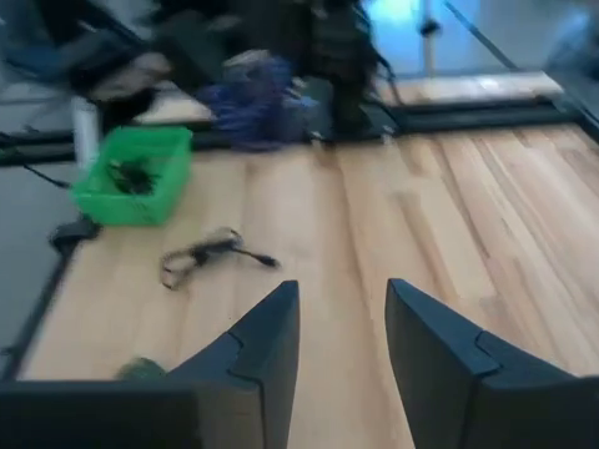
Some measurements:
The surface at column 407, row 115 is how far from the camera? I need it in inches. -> 25.6 inches
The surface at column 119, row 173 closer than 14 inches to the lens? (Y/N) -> N
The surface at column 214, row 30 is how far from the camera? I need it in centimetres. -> 22.2 centimetres
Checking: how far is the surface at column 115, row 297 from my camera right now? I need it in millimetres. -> 437 millimetres
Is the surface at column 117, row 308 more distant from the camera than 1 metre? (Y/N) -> N
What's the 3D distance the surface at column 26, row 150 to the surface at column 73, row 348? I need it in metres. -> 0.402 metres
